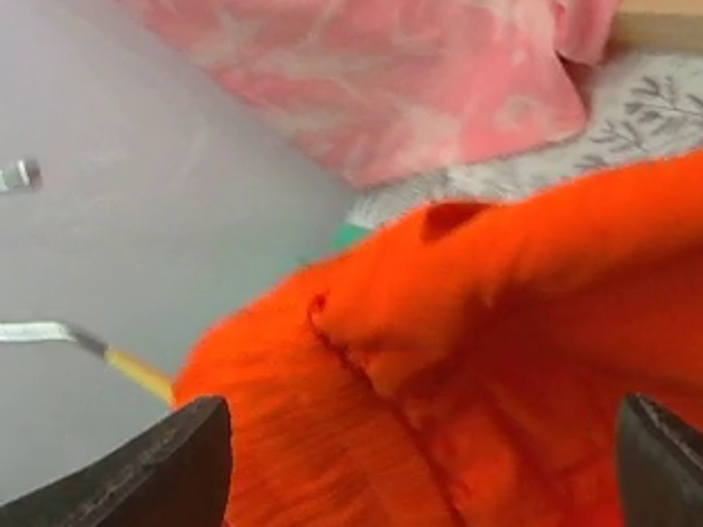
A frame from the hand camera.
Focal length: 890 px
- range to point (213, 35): 63.1 cm.
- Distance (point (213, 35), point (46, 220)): 19.1 cm.
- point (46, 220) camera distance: 68.6 cm.
